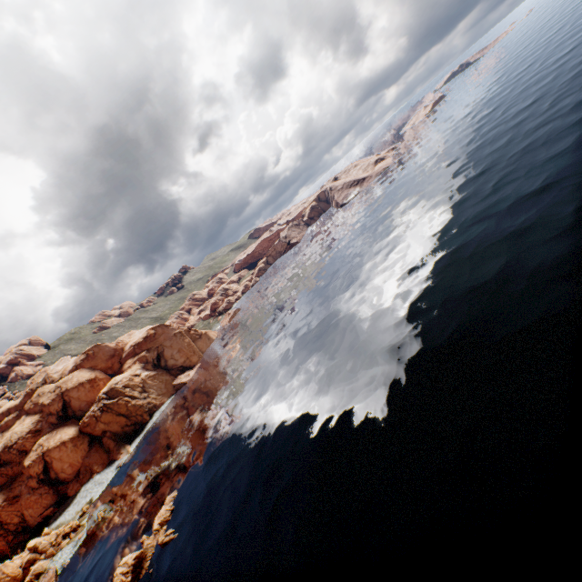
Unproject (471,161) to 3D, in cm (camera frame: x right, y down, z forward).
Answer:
(4044, -2903, 6519)

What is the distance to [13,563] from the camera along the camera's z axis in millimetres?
55625

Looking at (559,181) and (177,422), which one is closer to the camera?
(559,181)

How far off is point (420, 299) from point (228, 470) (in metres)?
35.6

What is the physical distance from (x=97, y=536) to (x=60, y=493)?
39.0m

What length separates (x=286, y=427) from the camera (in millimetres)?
38719

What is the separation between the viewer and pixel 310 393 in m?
40.9

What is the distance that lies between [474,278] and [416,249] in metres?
17.1

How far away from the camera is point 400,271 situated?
162ft

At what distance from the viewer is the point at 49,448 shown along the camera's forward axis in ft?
261

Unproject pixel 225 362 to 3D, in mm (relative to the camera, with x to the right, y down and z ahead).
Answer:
(-17749, 19487, 79438)

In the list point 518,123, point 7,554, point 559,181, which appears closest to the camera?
point 559,181

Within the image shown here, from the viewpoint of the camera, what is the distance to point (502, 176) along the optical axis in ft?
163

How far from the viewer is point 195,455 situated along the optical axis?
50.8m

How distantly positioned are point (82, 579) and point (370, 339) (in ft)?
193

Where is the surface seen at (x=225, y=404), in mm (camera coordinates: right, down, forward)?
(-13282, 22809, 58625)

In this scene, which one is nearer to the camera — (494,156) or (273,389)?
(273,389)

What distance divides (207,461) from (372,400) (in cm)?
3047

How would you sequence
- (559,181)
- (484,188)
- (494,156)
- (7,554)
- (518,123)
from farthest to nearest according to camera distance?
(7,554)
(518,123)
(494,156)
(484,188)
(559,181)

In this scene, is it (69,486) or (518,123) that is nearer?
(518,123)

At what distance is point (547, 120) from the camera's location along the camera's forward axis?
177ft

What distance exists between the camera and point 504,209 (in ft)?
137

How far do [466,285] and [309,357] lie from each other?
2548cm
